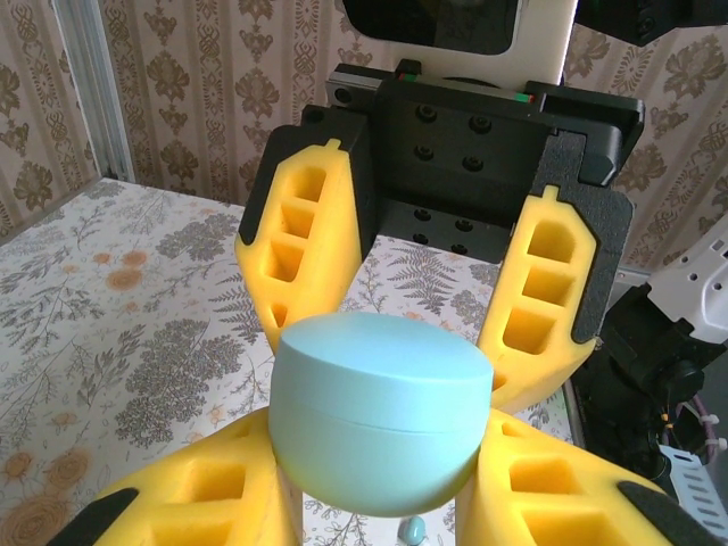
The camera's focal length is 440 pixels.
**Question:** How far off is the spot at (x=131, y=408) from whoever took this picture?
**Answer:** 40.7 centimeters

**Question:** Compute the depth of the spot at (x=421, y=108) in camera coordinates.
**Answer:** 12.9 centimeters

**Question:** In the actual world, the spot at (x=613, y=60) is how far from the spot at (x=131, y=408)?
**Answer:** 67.4 centimeters

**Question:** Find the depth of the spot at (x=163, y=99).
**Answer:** 69.0 centimeters

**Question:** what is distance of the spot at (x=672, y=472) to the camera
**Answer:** 43.0 centimeters

